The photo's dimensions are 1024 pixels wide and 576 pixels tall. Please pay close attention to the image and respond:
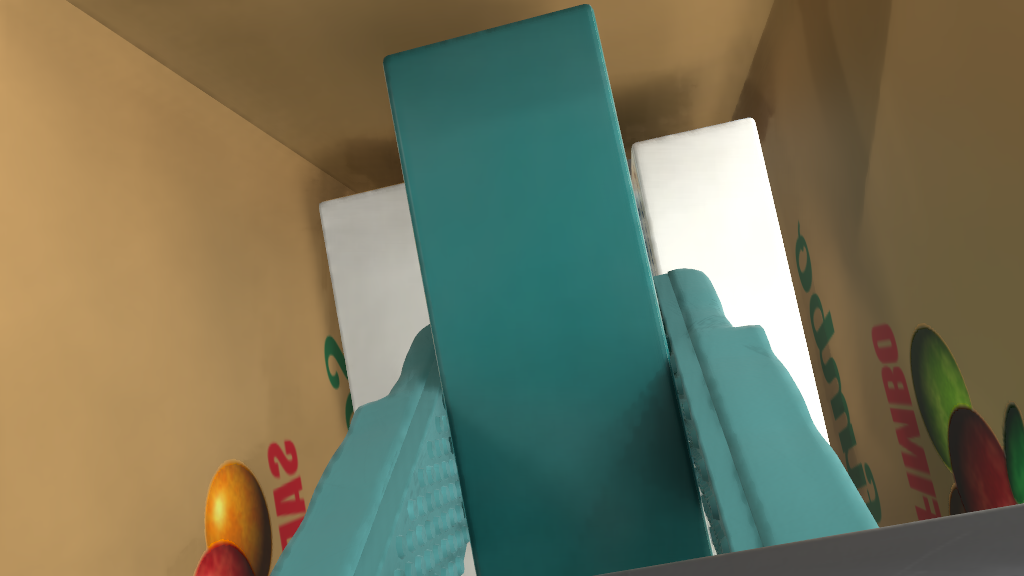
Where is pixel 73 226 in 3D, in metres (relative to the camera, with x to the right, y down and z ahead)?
(-0.071, -0.010, 0.139)

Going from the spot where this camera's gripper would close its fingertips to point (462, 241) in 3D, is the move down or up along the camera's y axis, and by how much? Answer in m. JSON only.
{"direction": "up", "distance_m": 0.021}

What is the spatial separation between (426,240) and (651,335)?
42mm

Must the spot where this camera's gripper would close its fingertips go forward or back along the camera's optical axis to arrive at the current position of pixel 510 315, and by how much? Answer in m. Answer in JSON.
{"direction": "back", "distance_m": 0.039}

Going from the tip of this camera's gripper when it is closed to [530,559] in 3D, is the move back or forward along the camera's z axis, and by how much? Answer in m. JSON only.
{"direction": "back", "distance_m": 0.043}

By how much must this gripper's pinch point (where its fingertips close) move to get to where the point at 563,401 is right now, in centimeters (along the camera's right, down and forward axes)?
(-0.4, 0.6, -4.2)

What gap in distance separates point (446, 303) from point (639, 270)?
3.4cm

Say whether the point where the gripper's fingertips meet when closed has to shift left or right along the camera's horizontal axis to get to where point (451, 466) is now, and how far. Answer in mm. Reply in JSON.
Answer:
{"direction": "left", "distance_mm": 22}

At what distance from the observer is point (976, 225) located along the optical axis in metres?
0.125

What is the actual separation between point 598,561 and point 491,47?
0.090m

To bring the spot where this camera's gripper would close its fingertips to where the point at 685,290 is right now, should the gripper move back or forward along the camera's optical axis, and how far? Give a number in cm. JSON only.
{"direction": "back", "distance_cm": 2.2}

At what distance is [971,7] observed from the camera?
11.2 cm

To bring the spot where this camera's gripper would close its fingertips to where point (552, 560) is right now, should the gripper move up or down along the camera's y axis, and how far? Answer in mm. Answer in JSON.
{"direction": "down", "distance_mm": 32}

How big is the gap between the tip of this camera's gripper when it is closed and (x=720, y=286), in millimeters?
68

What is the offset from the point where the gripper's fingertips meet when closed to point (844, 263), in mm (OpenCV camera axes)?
(66, -18, 16)

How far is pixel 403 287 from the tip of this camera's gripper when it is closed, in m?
0.073

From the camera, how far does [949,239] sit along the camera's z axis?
0.447 ft

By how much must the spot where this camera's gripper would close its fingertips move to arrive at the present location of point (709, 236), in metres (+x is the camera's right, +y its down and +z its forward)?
(0.042, -0.027, 0.052)

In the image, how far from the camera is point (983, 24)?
110 millimetres

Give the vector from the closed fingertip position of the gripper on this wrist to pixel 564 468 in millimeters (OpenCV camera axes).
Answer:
(-4, 17, -43)
